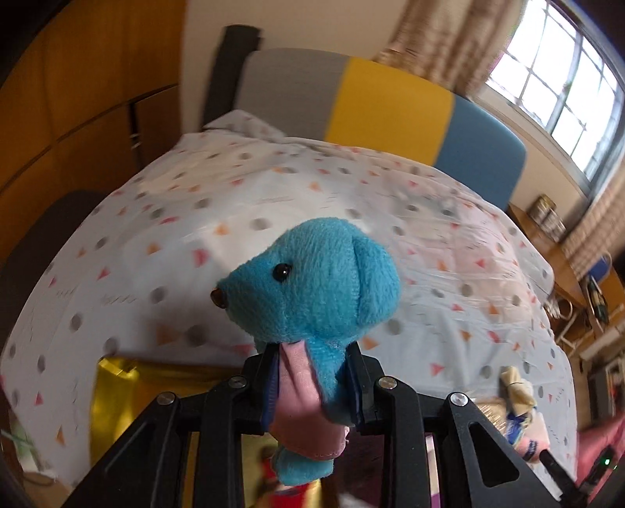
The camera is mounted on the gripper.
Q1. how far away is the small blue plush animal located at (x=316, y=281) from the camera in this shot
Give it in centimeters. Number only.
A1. 9.0

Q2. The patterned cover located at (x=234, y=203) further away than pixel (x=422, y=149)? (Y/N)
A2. N.

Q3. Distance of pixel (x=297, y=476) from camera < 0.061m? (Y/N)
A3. N.

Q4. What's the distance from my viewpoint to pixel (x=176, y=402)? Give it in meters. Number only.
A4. 0.061

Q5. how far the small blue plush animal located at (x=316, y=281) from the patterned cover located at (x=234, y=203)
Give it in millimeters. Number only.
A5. 395

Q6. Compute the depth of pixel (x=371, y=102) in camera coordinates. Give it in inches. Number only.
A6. 24.6

